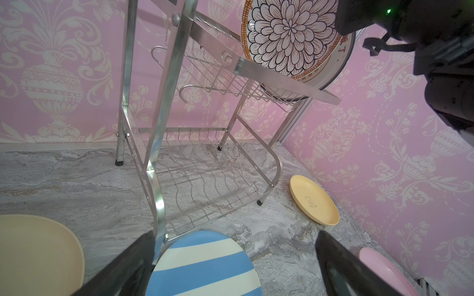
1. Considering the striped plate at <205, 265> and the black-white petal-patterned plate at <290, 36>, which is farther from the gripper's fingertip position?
the black-white petal-patterned plate
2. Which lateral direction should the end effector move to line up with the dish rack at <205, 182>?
left
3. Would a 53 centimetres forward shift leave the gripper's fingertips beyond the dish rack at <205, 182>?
yes
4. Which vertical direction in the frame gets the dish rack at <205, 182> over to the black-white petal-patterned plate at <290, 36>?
up
